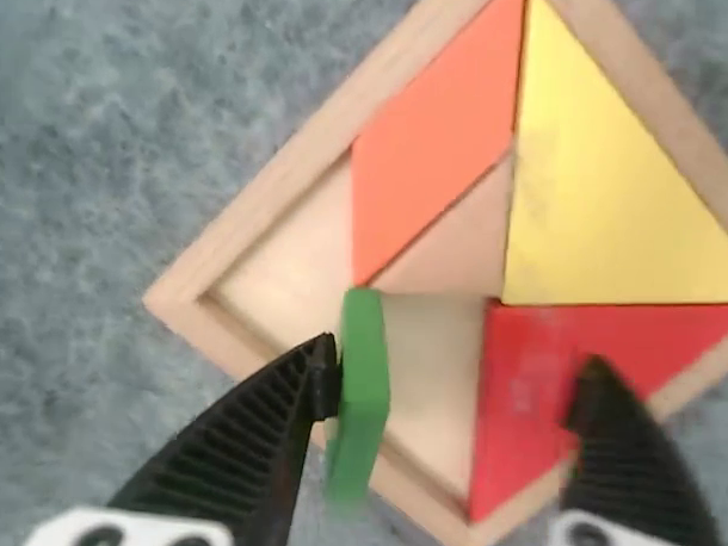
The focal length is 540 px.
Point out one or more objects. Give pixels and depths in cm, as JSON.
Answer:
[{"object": "tray", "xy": [309, 161], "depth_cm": 12.0}]

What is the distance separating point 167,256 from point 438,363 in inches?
2.98

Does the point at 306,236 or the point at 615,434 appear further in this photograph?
the point at 306,236

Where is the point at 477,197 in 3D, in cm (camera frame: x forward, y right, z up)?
(12.2, 2.6, 1.7)

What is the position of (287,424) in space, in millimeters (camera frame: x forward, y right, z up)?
(98, -14, -27)

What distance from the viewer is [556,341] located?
0.134 meters

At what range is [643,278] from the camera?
0.129m

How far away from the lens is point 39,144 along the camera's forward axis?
0.416ft

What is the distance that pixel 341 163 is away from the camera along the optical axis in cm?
12.3

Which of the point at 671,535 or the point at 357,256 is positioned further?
the point at 357,256

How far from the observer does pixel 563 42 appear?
11.1 cm

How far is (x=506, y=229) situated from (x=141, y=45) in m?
0.092

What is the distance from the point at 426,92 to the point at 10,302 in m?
0.116

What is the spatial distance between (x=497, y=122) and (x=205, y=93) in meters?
0.066

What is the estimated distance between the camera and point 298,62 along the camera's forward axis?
12.1cm

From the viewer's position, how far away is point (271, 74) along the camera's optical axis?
12.2 cm

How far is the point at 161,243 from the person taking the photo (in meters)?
0.135
